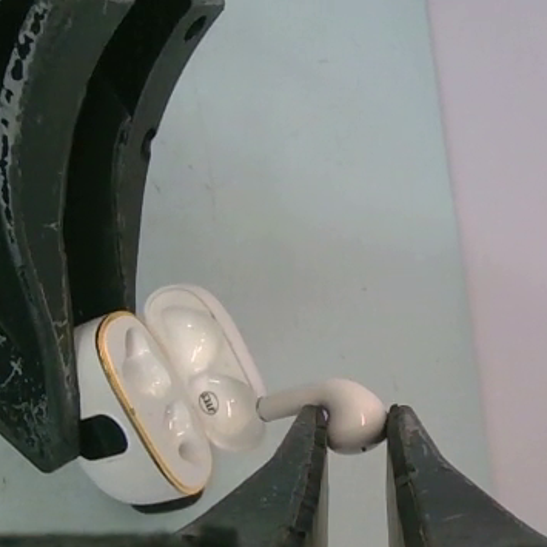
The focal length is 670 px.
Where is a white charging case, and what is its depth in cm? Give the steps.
Pixel: (170, 379)
Edge pixels: (121, 313), (201, 488)
Apparent size = sqrt((201 - 121)^2 + (488 - 313)^2) = 192 px
Real size: about 5.2 cm
Depth = focal length * real size / apparent size = 670 * 5.2 / 192 = 18.1 cm
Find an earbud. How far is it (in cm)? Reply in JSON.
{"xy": [356, 410], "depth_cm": 13.8}
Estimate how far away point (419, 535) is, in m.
0.08
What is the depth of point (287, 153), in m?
0.58
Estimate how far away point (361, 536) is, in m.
0.57
